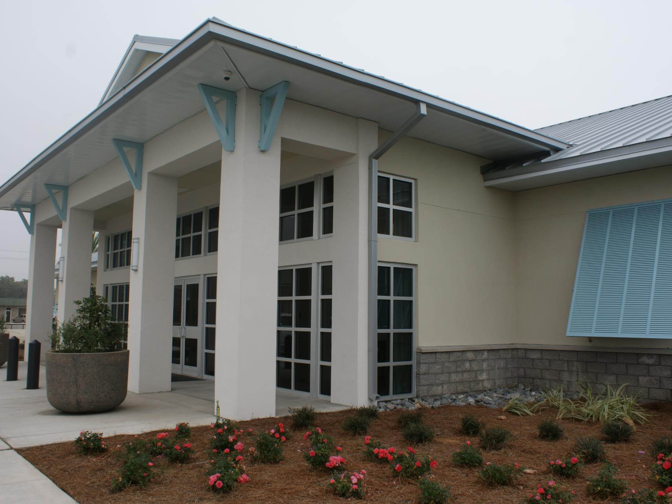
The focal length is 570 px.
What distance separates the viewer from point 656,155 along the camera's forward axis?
29.3 ft

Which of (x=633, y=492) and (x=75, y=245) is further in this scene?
(x=75, y=245)

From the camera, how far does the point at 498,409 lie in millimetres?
8835

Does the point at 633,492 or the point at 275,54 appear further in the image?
the point at 275,54

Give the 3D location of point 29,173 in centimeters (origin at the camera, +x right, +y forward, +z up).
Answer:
(-688, 1271, 176)

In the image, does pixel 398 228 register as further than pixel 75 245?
No

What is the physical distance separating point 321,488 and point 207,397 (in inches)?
211

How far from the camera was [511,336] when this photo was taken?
37.2ft

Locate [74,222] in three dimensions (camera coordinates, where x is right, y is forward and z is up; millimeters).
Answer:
(-6465, 14018, 720)

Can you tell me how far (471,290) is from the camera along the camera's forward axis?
423 inches

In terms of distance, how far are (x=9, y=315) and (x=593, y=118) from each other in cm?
6100

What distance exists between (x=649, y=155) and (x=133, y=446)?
27.8 ft

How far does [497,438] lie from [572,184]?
635 centimetres

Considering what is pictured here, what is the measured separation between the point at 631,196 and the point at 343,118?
5348mm

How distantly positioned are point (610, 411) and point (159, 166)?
8.04 meters

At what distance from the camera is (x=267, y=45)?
6.62m

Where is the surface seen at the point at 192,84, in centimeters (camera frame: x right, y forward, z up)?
(-194, 766, 227)

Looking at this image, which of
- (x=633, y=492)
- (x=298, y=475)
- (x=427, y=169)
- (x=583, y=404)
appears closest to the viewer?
(x=633, y=492)

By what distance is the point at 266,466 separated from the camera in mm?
5383

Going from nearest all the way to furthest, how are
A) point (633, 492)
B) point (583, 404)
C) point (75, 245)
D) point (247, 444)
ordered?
point (633, 492) → point (247, 444) → point (583, 404) → point (75, 245)

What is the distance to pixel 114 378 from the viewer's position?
26.2 ft

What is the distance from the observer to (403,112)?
8914 mm

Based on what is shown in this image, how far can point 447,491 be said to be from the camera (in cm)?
433
